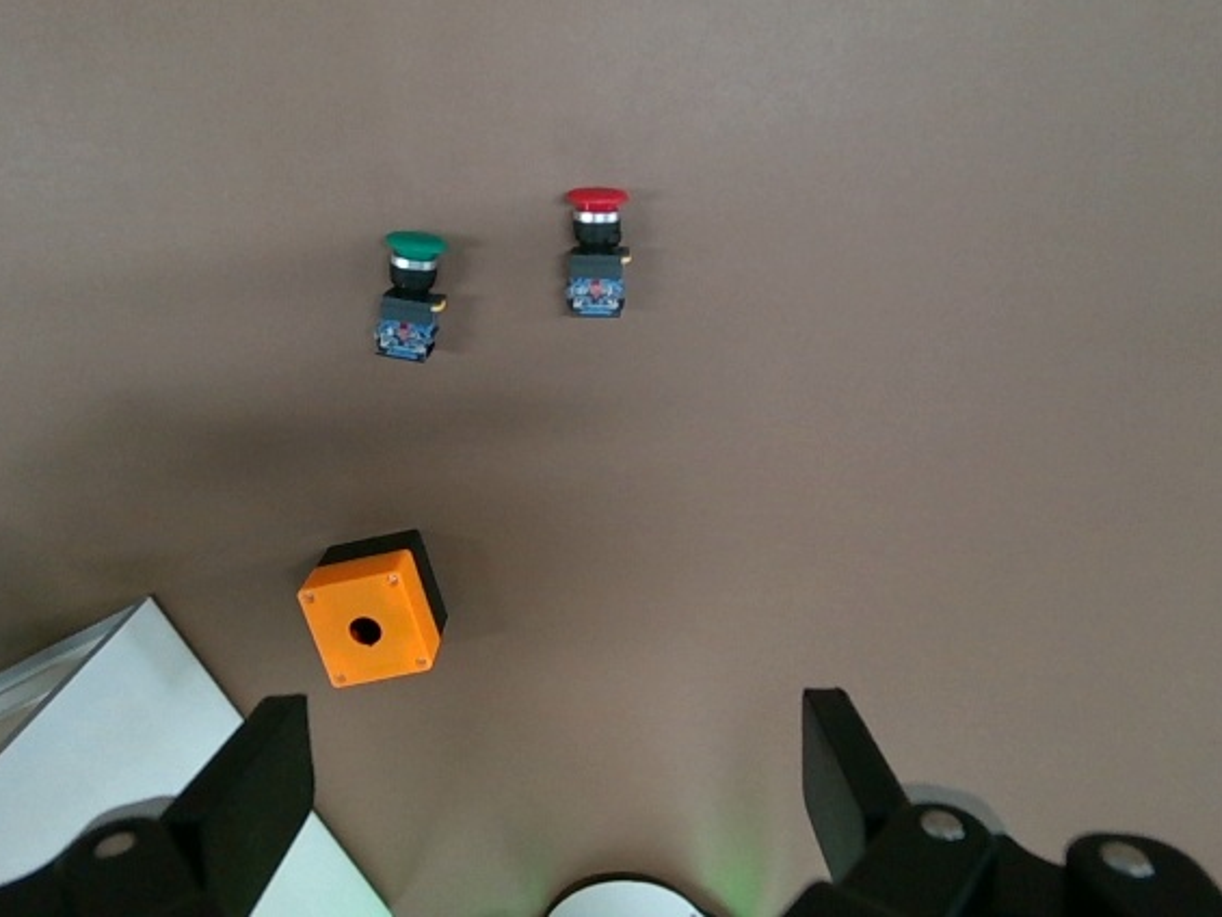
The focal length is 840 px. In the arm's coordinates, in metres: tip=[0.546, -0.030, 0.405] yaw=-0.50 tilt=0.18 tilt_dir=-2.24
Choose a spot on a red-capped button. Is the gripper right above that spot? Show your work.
Red-capped button: at (595, 202)
Spot straight below the gripper: (607, 318)
Error right in the picture ≈ -0.006 m
Error up in the picture ≈ 0.074 m
Picture right, in the arm's axes = (cos(yaw), sin(yaw)) = (cos(-0.50), sin(-0.50)) = (0.878, -0.479)
Picture up, in the arm's axes = (-sin(yaw), cos(yaw)) = (0.479, 0.878)
Move = error right · picture right + error up · picture up = -0.006 · (0.878, -0.479) + 0.074 · (0.479, 0.878) = (0.030, 0.068) m
Goal = tip + move = (0.546, -0.030) + (0.030, 0.068) = (0.576, 0.038) m
Distance to move = √(0.030² + 0.068²) = 0.074 m
Lined up (within 0.02 m)? 0.074 ≥ 0.02, so no
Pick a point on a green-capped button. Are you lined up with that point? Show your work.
Green-capped button: at (407, 245)
Spot straight below the gripper: (607, 318)
Error right in the picture ≈ -0.123 m
Error up in the picture ≈ 0.049 m
Picture right, in the arm's axes = (cos(yaw), sin(yaw)) = (cos(-0.50), sin(-0.50)) = (0.878, -0.479)
Picture up, in the arm's axes = (-sin(yaw), cos(yaw)) = (0.479, 0.878)
Move = error right · picture right + error up · picture up = -0.123 · (0.878, -0.479) + 0.049 · (0.479, 0.878) = (-0.085, 0.102) m
Goal = tip + move = (0.546, -0.030) + (-0.085, 0.102) = (0.461, 0.072) m
Distance to move = √((-0.085)² + 0.102²) = 0.133 m
Lined up (within 0.02 m)? 0.133 ≥ 0.02, so no
